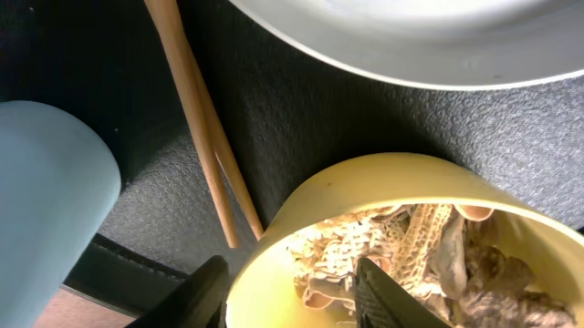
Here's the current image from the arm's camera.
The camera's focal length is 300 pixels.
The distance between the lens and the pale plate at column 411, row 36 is 9.5 cm.
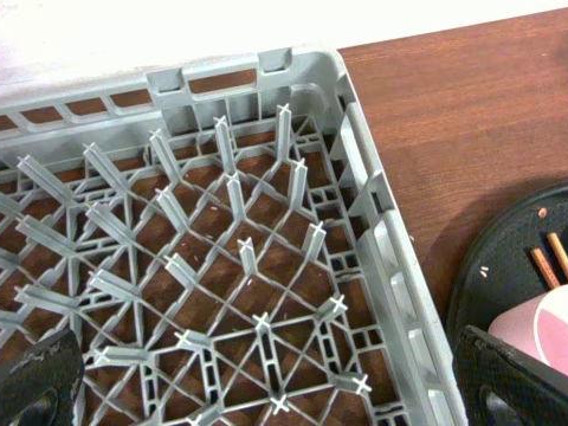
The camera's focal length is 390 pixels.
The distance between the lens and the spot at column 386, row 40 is 47.1 cm.
